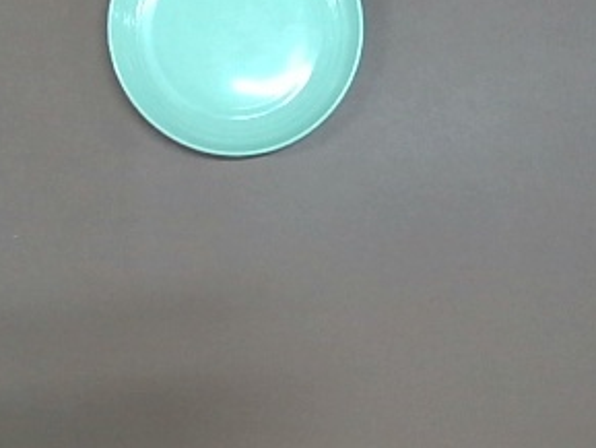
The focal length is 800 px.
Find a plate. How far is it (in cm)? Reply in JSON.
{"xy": [234, 7], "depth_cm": 63.3}
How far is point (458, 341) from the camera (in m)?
0.65
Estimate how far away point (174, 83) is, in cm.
63.4
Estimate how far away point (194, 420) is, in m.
0.65
